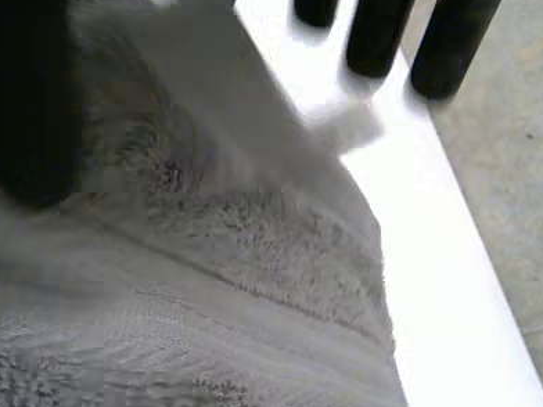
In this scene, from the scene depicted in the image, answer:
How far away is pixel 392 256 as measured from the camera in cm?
38.1

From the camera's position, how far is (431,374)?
1.135 feet

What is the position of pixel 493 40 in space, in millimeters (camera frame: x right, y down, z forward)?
(295, -217, 733)

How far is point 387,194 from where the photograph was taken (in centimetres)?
43.7

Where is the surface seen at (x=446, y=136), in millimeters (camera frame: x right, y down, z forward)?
(231, -90, 735)

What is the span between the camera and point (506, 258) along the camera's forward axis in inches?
25.89

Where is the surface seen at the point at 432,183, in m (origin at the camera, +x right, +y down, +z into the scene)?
(0.169, -0.022, 0.589)

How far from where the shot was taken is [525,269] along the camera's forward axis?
25.34 inches

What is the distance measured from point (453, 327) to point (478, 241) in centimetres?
25.8

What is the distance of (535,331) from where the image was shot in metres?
0.623

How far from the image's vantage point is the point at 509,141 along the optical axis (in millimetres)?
690

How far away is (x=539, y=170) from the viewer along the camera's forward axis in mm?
662

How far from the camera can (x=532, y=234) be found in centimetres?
64.9
